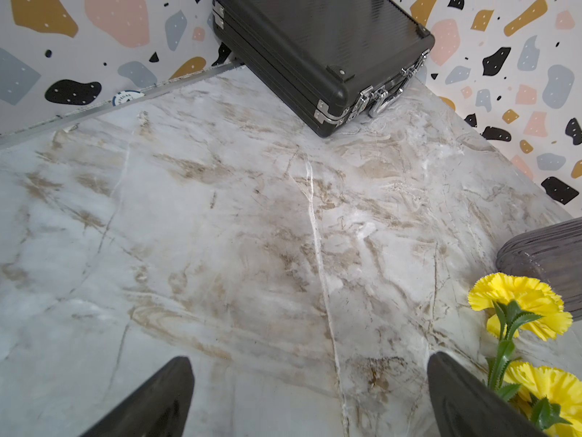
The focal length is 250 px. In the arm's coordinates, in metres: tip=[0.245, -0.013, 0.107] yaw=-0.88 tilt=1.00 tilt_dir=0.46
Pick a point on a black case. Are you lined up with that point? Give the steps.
Black case: pixel (336, 55)
Spot straight below the gripper: (261, 366)
Error right in the image ≈ 0.047 m
Error up in the image ≈ 0.291 m
Image right, in the arm's axes = (cos(yaw), sin(yaw)) = (cos(-0.88), sin(-0.88)) = (0.637, -0.771)
Image up, in the arm's axes = (-sin(yaw), cos(yaw)) = (0.771, 0.637)
Move = error right × image right + error up × image up = 0.047 × (0.637, -0.771) + 0.291 × (0.771, 0.637) = (0.254, 0.149) m
Goal = tip + move = (0.245, -0.013) + (0.254, 0.149) = (0.499, 0.136) m
Distance to move = √(0.254² + 0.149²) = 0.294 m
Lined up (within 0.02 m)? 0.294 ≥ 0.02, so no
